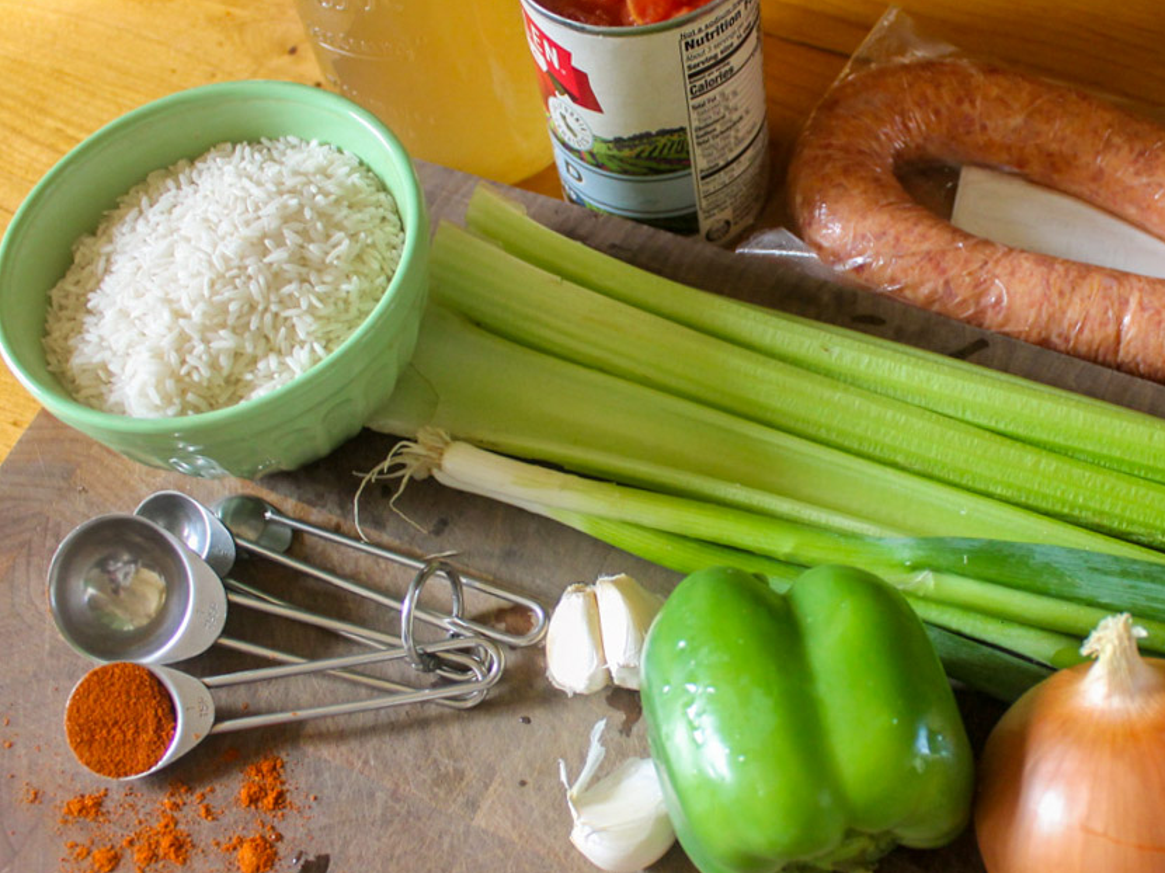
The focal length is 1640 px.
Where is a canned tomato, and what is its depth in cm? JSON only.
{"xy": [650, 45], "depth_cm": 47.7}
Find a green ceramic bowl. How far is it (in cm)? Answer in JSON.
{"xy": [163, 145], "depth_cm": 49.5}
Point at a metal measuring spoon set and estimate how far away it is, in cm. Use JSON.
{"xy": [194, 592], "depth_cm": 46.8}
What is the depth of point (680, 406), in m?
0.499
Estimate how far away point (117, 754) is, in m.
0.449
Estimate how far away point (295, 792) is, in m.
0.456
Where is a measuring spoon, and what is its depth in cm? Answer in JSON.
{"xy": [205, 716], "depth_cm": 45.6}
